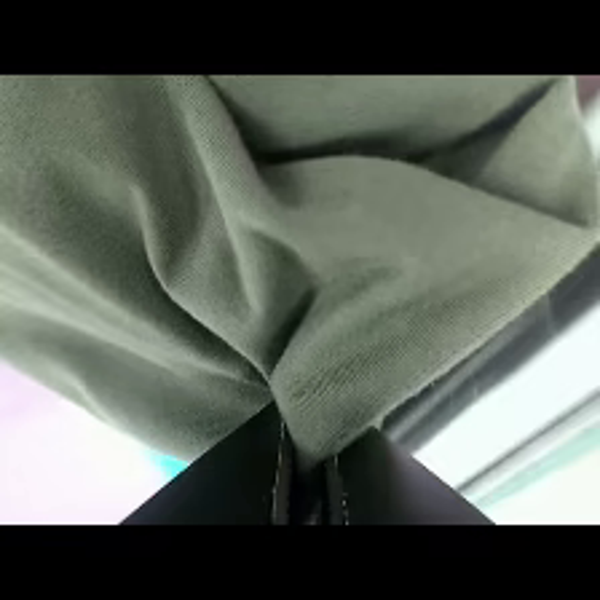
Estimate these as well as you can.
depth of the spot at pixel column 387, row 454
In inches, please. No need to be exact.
5 inches.
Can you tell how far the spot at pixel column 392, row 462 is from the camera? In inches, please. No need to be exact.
5 inches.
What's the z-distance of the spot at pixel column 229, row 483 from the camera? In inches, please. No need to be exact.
5 inches.
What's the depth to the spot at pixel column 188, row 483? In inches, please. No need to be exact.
5 inches.
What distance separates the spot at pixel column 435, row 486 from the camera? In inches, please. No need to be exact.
5 inches.
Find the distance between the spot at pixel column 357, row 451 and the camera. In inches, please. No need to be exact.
5 inches.
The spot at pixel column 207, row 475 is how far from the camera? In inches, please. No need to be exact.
5 inches.
